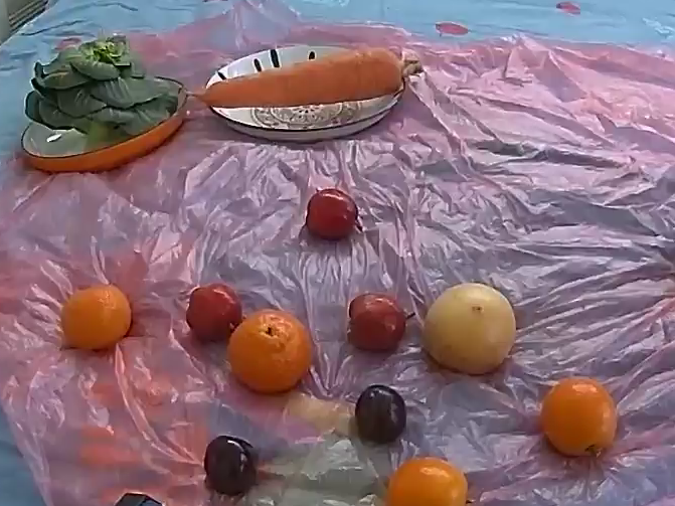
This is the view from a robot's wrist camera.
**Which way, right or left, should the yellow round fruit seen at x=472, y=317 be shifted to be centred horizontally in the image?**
left

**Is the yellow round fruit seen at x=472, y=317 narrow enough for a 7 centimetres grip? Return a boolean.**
True

